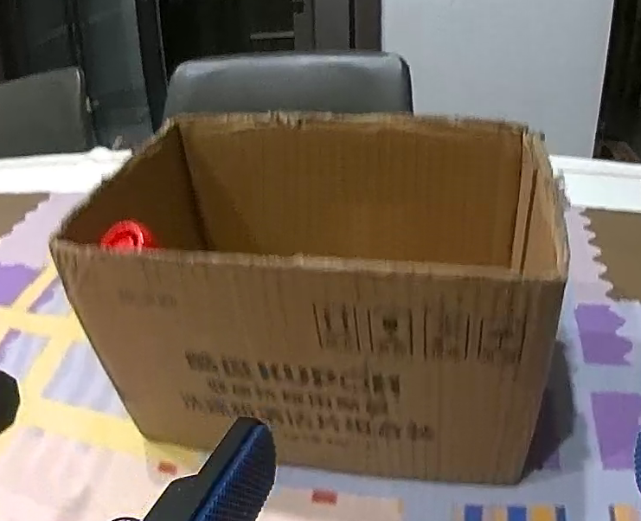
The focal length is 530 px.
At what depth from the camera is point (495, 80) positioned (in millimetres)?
1283

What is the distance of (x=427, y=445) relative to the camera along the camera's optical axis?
0.25 meters

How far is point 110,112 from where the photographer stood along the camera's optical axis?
178.6 centimetres

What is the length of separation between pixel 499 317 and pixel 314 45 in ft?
5.13

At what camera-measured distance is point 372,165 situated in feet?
1.06

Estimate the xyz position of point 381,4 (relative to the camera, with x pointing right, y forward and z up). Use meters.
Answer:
(0.127, 1.252, 0.652)

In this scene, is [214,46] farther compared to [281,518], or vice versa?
[214,46]

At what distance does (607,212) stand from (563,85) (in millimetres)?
918

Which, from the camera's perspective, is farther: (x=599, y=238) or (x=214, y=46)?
(x=214, y=46)

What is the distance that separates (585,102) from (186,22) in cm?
292.8

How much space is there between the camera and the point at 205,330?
231mm

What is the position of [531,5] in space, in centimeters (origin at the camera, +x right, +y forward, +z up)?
(49.2, 114.9, 64.6)

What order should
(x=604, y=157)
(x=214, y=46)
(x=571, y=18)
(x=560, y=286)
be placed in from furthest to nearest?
1. (x=214, y=46)
2. (x=604, y=157)
3. (x=571, y=18)
4. (x=560, y=286)

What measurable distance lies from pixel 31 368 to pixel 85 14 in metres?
1.63

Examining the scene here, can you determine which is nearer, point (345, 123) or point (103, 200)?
point (103, 200)

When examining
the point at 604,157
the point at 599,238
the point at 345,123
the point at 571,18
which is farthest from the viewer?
the point at 604,157

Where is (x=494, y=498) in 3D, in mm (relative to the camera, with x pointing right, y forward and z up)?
(88, 255, -129)

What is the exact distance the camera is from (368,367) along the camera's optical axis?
0.714ft

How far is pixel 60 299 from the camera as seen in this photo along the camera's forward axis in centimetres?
46.1

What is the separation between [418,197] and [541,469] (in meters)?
0.18

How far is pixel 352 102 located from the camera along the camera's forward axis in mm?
692

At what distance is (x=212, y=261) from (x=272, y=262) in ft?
0.08

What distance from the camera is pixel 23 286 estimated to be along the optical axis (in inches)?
19.23
